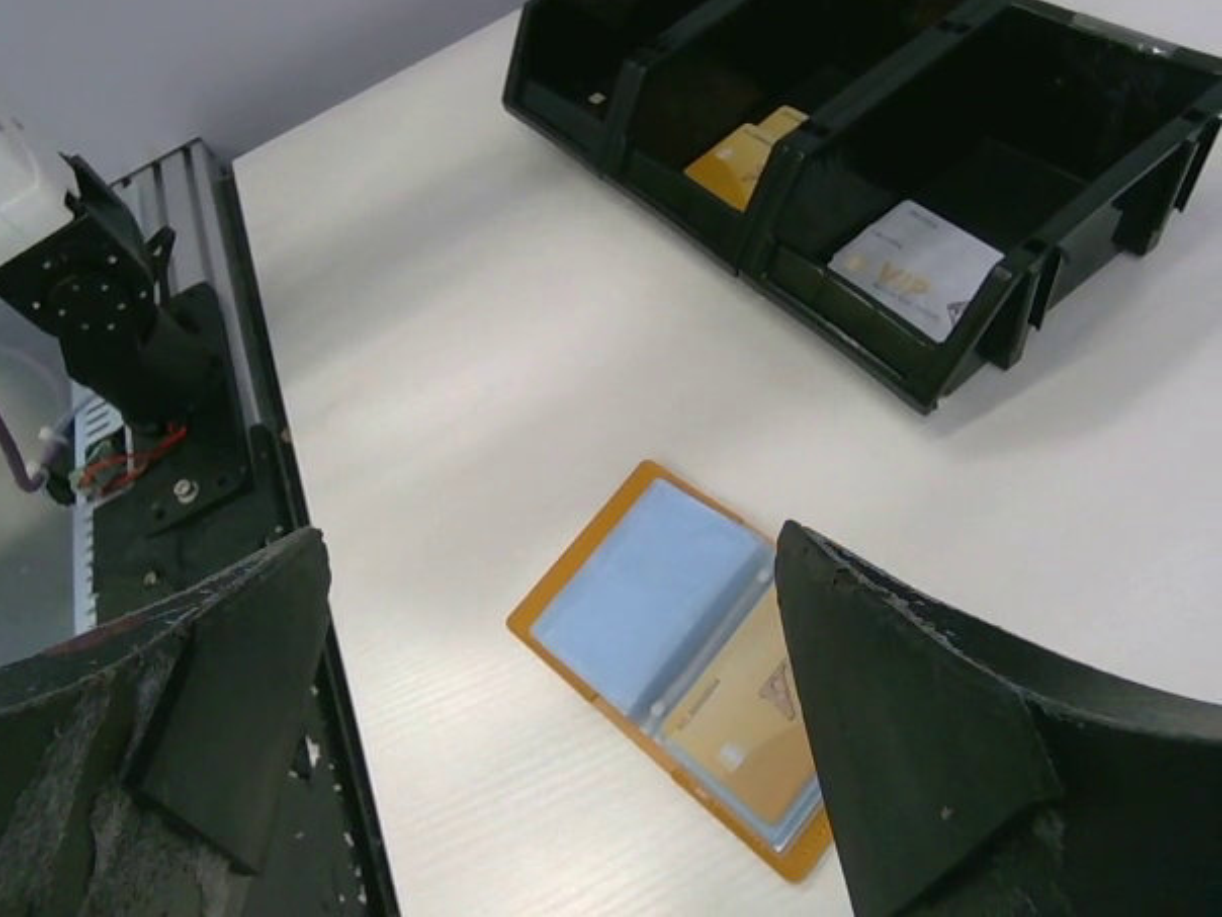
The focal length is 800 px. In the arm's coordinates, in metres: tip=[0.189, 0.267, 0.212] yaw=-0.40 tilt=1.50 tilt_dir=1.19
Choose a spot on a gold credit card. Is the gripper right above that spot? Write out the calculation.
Gold credit card: pixel (739, 723)
Where the gripper would land: (693, 774)
Error right in the picture ≈ 0.020 m
Error up in the picture ≈ 0.017 m
Picture right, in the arm's axes = (cos(yaw), sin(yaw)) = (cos(-0.40), sin(-0.40)) = (0.921, -0.389)
Picture up, in the arm's axes = (-sin(yaw), cos(yaw)) = (0.389, 0.921)
Move = error right × picture right + error up × picture up = 0.020 × (0.921, -0.389) + 0.017 × (0.389, 0.921) = (0.025, 0.008) m
Target = tip + move = (0.189, 0.267) + (0.025, 0.008) = (0.214, 0.275) m
Distance to move = √(0.025² + 0.008²) = 0.026 m
Lined up (within 0.02 m)? 0.026 ≥ 0.02, so no
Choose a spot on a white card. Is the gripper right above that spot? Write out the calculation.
White card: pixel (923, 268)
Where the gripper would land: (693, 774)
Error right in the picture ≈ 0.137 m
Error up in the picture ≈ 0.228 m
Picture right, in the arm's axes = (cos(yaw), sin(yaw)) = (cos(-0.40), sin(-0.40)) = (0.921, -0.389)
Picture up, in the arm's axes = (-sin(yaw), cos(yaw)) = (0.389, 0.921)
Move = error right × picture right + error up × picture up = 0.137 × (0.921, -0.389) + 0.228 × (0.389, 0.921) = (0.215, 0.157) m
Target = tip + move = (0.189, 0.267) + (0.215, 0.157) = (0.404, 0.424) m
Distance to move = √(0.215² + 0.157²) = 0.266 m
Lined up (within 0.02 m)? 0.266 ≥ 0.02, so no
